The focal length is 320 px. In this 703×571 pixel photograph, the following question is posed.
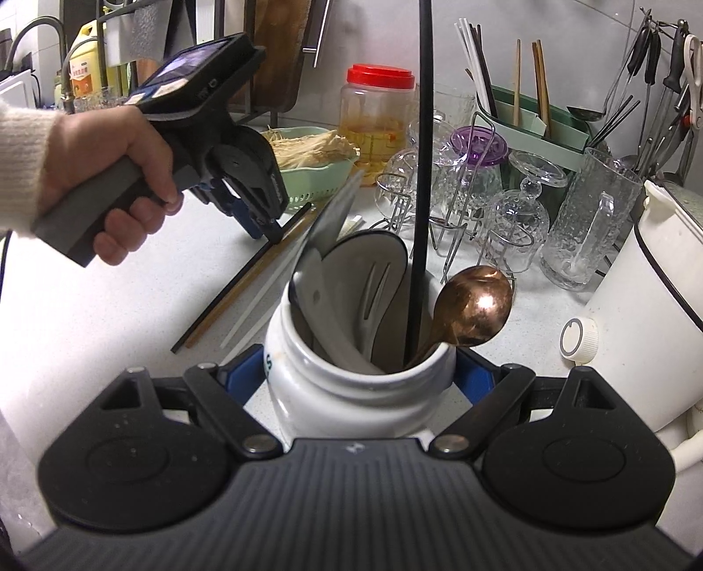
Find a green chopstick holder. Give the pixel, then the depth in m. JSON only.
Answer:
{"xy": [541, 123], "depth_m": 0.324}

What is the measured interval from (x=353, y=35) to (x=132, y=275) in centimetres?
45.3

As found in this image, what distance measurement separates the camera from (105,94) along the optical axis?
1.203ft

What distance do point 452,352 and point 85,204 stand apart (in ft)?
0.643

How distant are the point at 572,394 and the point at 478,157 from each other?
257 mm

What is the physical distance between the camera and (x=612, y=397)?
6.2 centimetres

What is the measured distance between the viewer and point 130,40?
33.6 cm

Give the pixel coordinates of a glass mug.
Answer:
(589,220)

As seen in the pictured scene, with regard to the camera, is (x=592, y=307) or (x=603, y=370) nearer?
(x=603, y=370)

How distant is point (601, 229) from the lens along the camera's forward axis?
25.0cm

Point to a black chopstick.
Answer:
(422, 176)

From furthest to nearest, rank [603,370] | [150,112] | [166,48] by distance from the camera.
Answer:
[166,48] → [603,370] → [150,112]

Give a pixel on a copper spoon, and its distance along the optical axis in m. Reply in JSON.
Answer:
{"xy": [477, 308], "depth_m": 0.103}

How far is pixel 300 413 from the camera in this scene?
10.7 cm

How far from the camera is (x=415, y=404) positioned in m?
0.104

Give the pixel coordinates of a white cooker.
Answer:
[650,316]

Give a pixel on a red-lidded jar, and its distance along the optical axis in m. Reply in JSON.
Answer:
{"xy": [378, 114], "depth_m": 0.394}

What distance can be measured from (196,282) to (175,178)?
12.4 cm

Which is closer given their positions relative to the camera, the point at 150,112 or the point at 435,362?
the point at 435,362

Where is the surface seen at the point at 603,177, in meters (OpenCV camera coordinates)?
(0.247, -0.093, 0.246)

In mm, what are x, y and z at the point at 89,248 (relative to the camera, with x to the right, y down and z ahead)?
(-155, -13, 142)

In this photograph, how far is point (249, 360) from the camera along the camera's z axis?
0.374 feet

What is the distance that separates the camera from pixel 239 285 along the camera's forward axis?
0.289 metres
